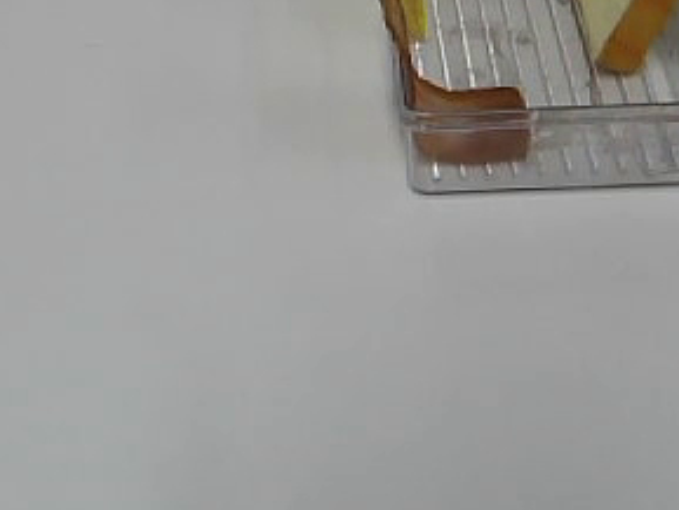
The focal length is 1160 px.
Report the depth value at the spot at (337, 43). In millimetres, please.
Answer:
541 mm
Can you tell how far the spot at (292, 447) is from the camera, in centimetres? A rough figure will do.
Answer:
40 cm
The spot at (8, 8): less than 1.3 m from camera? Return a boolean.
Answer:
true
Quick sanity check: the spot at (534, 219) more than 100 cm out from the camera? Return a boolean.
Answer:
false
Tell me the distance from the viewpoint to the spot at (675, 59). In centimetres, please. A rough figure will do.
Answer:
52 cm
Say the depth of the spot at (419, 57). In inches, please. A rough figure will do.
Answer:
21 in
